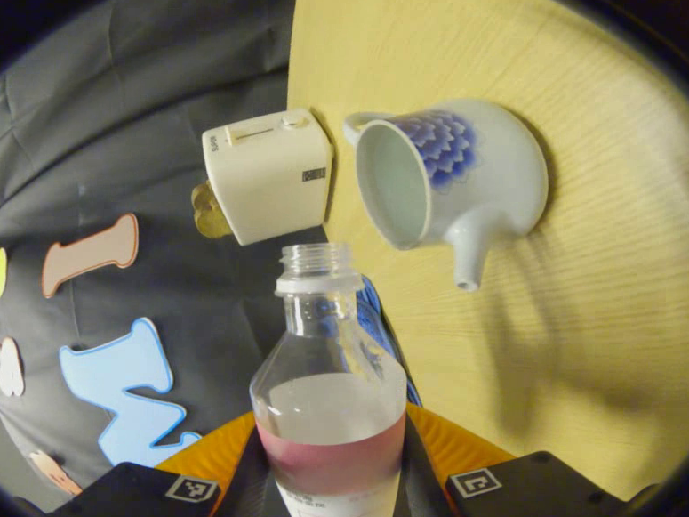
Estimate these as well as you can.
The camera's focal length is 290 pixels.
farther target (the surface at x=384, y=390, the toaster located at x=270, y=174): The toaster located at x=270, y=174.
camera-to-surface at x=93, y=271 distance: 46.2 cm.
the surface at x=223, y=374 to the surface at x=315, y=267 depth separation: 34.8 cm.
